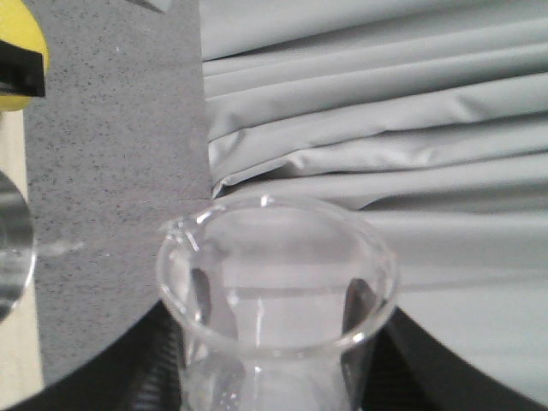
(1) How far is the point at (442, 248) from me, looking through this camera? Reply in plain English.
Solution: I'd estimate 0.539 m.
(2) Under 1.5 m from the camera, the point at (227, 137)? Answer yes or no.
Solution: yes
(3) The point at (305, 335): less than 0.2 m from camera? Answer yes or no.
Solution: yes
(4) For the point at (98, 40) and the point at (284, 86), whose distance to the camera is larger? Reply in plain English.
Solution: Probably the point at (284, 86).
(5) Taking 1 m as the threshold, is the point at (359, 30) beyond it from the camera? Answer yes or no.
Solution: no
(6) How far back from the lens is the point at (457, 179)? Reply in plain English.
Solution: Looks like 0.509 m.
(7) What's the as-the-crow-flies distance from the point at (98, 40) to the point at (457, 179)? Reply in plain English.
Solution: approx 0.421 m
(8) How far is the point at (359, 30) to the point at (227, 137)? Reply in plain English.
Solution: Approximately 0.238 m.
